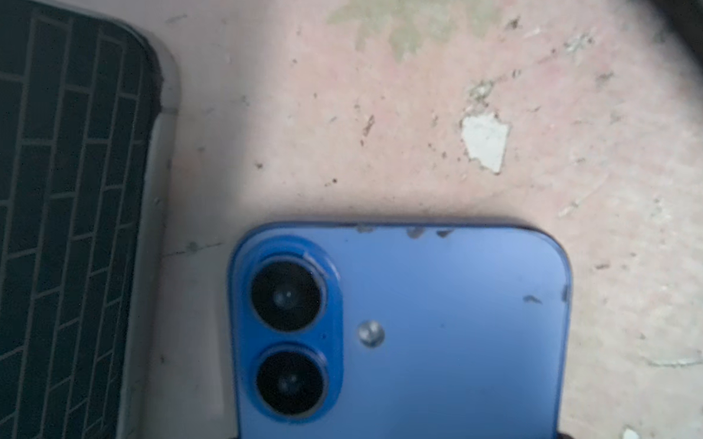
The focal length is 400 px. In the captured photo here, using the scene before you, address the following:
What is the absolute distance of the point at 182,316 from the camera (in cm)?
10.8

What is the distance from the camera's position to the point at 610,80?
0.247 ft

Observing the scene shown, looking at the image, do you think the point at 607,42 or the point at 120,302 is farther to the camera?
the point at 120,302

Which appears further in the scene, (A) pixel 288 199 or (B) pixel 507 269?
(A) pixel 288 199

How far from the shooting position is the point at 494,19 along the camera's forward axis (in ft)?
0.258

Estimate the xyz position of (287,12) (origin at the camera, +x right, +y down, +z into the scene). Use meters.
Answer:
(-0.013, -0.042, 0.088)

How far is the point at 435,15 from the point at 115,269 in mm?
95

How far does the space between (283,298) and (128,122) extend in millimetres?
54

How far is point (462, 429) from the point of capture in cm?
8.0

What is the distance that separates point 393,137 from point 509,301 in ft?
0.133

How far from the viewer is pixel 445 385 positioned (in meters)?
0.079

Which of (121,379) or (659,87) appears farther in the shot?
(121,379)

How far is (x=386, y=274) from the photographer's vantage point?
76 mm

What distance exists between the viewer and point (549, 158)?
8.1 centimetres

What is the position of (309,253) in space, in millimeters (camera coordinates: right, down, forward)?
(-7, 6, 75)

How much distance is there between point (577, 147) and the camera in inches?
3.10

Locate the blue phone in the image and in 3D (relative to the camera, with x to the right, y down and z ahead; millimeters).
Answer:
(395, 359), at (9, 26, 79)

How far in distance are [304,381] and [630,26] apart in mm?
91
